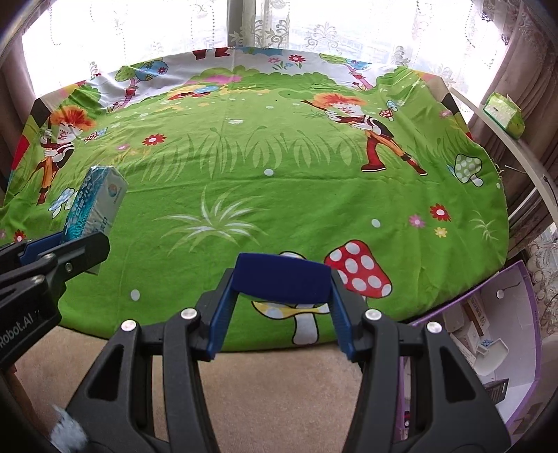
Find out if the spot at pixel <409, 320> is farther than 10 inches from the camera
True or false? False.
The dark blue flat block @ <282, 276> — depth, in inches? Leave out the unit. 4.0
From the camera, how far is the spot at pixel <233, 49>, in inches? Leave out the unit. 17.1
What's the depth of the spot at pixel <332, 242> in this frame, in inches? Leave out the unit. 7.2
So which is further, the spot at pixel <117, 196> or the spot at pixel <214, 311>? spot at pixel <117, 196>
